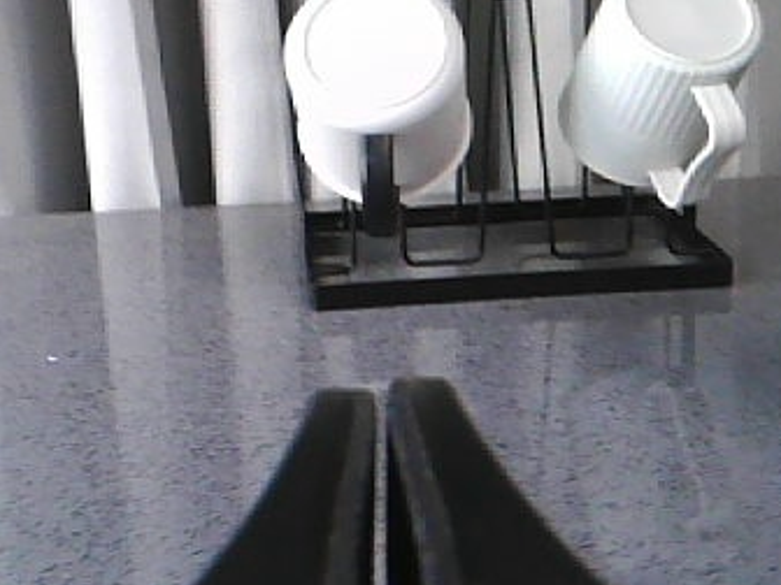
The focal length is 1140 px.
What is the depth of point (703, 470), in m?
0.430
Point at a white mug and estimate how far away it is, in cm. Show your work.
Location: (651, 117)
Opposite edges: (587, 38), (737, 106)
Apparent size = √((737 - 587)² + (106 - 38)²) = 165 px
Physical size ≈ 8.2 cm
Depth = focal length × physical size / apparent size = 1140 × 8.2 / 165 = 56.7 cm
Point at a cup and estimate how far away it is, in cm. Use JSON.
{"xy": [373, 45], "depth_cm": 53.9}
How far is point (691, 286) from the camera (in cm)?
60.6
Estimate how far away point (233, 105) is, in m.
0.769
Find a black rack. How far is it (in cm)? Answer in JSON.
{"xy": [503, 237], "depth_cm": 68.6}
